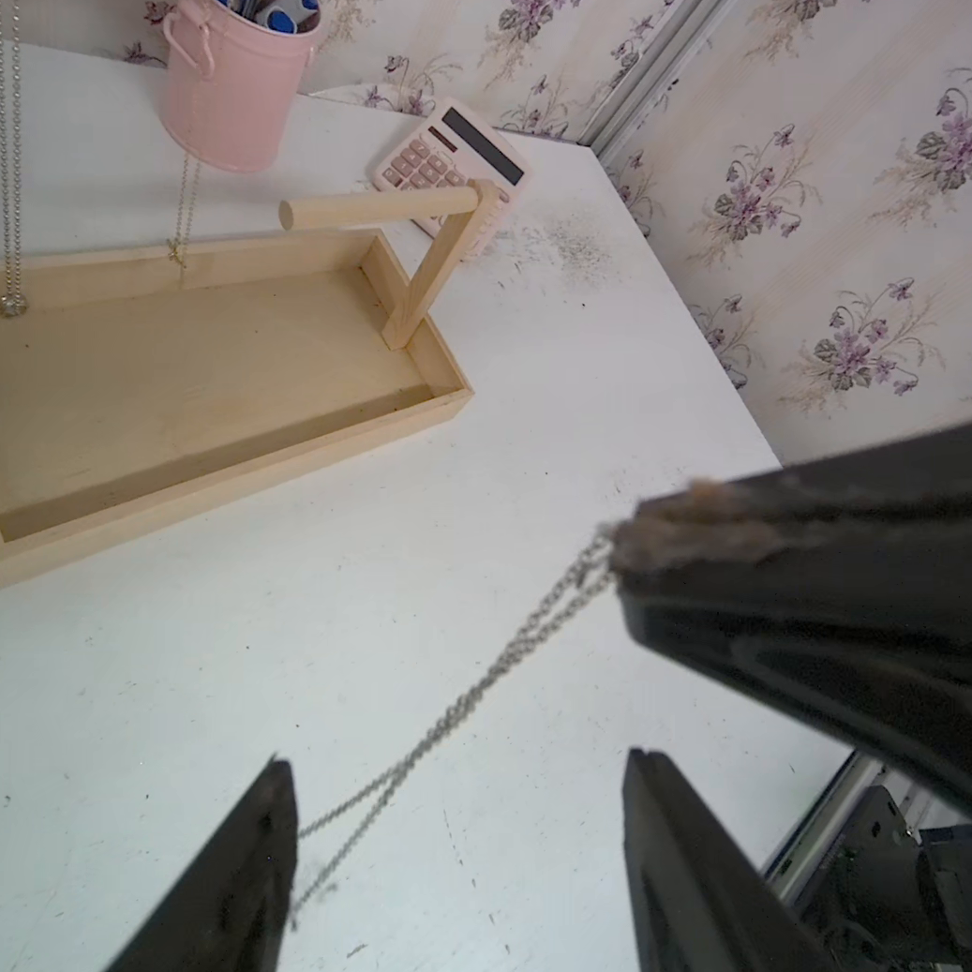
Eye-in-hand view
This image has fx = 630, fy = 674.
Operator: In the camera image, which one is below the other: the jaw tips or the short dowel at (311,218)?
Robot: the jaw tips
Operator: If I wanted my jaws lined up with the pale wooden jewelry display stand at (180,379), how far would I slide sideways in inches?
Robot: 7.1 inches to the left
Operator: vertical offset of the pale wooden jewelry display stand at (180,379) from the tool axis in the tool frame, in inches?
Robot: 2.5 inches down
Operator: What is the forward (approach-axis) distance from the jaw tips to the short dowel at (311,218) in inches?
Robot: about 10.3 inches
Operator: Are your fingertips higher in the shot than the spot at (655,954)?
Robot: yes
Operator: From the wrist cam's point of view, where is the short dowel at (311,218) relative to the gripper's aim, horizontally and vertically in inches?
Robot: 3.1 inches to the left, 1.3 inches up
